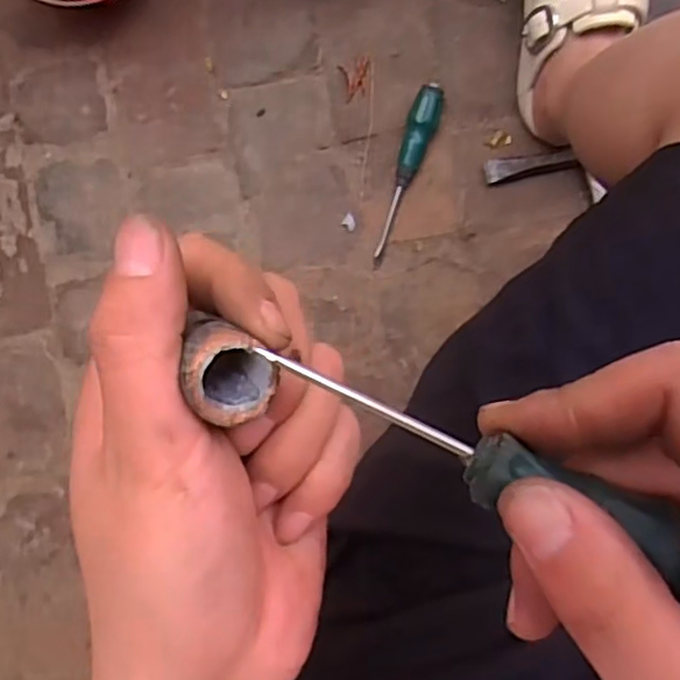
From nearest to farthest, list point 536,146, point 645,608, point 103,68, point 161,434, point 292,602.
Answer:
point 645,608 < point 161,434 < point 292,602 < point 536,146 < point 103,68

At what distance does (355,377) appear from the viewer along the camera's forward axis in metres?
0.762

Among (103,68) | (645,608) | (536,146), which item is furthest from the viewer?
(103,68)

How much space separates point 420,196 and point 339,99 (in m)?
0.135

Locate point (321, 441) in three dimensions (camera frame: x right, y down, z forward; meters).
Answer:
(-0.005, 0.028, 0.200)

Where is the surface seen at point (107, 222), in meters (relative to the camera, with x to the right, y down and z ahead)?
(-0.254, -0.128, 0.792)

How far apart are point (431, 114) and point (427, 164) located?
5.1 centimetres

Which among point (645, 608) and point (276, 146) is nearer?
point (645, 608)

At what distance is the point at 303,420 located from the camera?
7.74 inches

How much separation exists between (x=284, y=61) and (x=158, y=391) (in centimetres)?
67.7

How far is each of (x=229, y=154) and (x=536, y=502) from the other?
692 millimetres

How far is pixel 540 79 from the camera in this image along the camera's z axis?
659 millimetres

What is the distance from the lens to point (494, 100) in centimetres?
74.0

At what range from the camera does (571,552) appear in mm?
144

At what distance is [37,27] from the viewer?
2.652 ft

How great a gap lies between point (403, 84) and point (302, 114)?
111 millimetres

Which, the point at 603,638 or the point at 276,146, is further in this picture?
the point at 276,146

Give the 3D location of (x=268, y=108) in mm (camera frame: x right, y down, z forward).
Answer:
(-76, -247, 772)

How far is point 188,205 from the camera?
785 mm

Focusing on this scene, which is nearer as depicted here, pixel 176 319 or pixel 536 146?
pixel 176 319

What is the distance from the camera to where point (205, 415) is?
168 mm

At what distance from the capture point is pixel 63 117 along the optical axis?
0.806 meters

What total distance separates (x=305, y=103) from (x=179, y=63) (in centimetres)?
14.5
